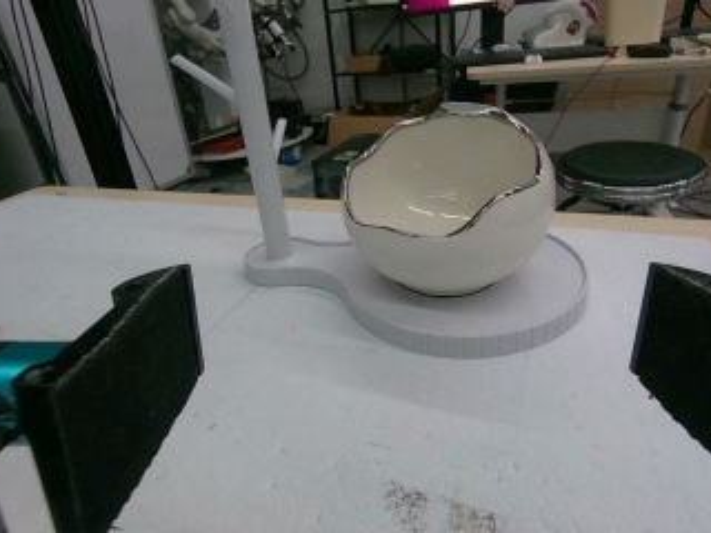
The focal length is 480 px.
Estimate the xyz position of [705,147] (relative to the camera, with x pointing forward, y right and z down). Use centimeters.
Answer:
(218.2, 161.6, -54.9)

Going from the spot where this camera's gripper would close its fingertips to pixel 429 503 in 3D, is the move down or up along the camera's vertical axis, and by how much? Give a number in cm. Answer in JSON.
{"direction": "down", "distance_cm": 9.2}

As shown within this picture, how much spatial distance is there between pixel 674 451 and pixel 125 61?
8.646ft

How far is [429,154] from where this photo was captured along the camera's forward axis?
337 mm

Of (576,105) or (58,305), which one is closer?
(58,305)

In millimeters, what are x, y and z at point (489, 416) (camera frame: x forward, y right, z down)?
(237, 66, 74)

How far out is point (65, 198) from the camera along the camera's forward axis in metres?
0.63

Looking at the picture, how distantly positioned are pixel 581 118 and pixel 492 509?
1.89 meters

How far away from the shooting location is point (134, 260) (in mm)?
438

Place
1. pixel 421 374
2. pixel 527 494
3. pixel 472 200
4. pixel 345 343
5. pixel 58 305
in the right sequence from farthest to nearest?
pixel 58 305
pixel 472 200
pixel 345 343
pixel 421 374
pixel 527 494

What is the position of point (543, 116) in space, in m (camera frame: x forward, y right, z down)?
(1.839, 0.723, -0.577)

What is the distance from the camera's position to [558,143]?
185.5 centimetres

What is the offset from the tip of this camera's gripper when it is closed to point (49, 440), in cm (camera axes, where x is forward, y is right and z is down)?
(-5.6, -4.6, 1.4)

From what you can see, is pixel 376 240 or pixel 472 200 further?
pixel 472 200

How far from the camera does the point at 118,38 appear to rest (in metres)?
2.24

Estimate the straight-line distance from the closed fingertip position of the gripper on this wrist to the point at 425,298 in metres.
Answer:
0.20

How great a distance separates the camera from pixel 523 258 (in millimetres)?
284

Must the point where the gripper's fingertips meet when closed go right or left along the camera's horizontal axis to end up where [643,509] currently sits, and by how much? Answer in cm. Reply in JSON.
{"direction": "right", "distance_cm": 10.3}

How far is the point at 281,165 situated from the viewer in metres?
3.07

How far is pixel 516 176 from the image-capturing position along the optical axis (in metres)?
0.30

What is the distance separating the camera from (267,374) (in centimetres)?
28.2

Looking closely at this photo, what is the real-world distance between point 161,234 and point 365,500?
371 mm

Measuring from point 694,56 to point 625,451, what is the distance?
54.17 inches

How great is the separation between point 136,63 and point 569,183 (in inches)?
83.95

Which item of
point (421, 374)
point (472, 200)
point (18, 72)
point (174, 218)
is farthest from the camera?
point (18, 72)

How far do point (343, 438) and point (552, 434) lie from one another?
9.8 centimetres
